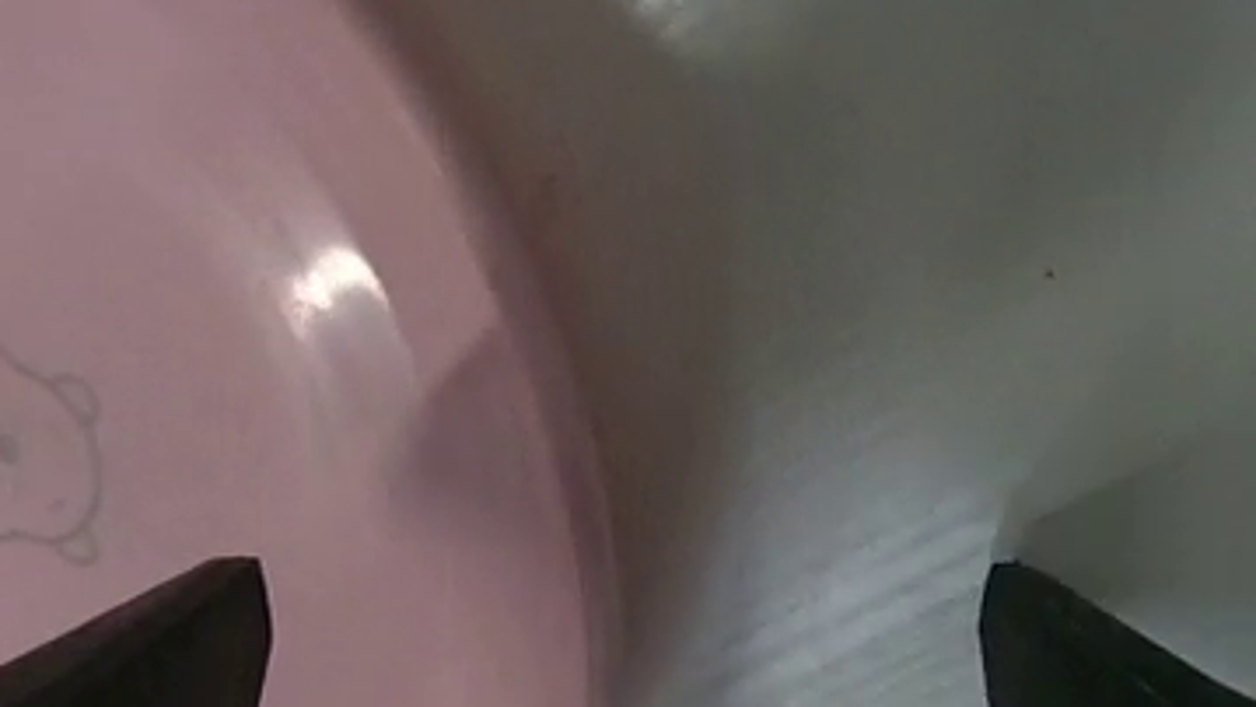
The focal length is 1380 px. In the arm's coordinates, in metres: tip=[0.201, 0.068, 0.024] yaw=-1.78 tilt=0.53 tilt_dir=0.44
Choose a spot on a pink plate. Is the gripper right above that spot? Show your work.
Pink plate: at (5, 253)
Spot straight below the gripper: (656, 543)
Offset right in the image ≈ -0.084 m
Offset up in the image ≈ 0.027 m
Image right, in the arm's axes = (cos(yaw), sin(yaw)) = (cos(-1.78), sin(-1.78)) = (-0.208, -0.978)
Image up, in the arm's axes = (-sin(yaw), cos(yaw)) = (0.978, -0.208)
Move = offset right * image right + offset up * image up = -0.084 * (-0.208, -0.978) + 0.027 * (0.978, -0.208) = (0.044, 0.077) m
New position = tip + move = (0.201, 0.068) + (0.044, 0.077) = (0.245, 0.145) m
Length of the move = sqrt(0.044^2 + 0.077^2) = 0.089 m
Lined up (within 0.02 m)? 0.089 >= 0.02, so no
